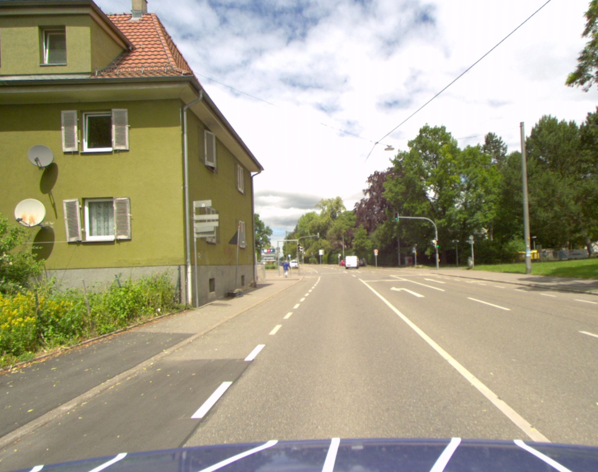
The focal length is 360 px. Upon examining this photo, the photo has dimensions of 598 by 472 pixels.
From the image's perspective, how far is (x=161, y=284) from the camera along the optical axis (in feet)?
35.0

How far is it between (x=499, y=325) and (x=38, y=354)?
9.01 m

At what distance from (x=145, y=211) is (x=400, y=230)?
42231 millimetres

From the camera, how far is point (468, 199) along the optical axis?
39978 millimetres

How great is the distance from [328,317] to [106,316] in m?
5.36

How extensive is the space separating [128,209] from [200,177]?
260 centimetres

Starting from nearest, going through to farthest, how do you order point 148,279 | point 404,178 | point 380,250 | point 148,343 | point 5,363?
point 5,363
point 148,343
point 148,279
point 404,178
point 380,250

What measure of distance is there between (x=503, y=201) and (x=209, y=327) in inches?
1572

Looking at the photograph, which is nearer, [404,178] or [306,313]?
[306,313]

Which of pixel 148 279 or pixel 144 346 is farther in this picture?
pixel 148 279

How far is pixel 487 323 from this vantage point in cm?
783

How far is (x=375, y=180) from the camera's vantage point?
246 feet

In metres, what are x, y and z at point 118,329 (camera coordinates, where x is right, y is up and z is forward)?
(-3.91, -2.07, 8.21)

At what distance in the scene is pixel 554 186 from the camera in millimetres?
33808

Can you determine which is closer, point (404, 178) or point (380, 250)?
point (404, 178)

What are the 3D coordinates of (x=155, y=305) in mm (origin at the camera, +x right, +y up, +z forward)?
(-3779, -1896, 9943)

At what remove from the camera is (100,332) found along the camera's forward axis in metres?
7.77

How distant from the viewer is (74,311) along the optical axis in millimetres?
7993

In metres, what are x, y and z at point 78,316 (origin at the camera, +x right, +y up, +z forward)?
(-4.26, -1.60, 7.40)

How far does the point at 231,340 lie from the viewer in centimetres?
774

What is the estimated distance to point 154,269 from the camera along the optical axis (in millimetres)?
11317

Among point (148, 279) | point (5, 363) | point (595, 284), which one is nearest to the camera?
point (5, 363)

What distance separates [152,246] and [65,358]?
17.2 ft
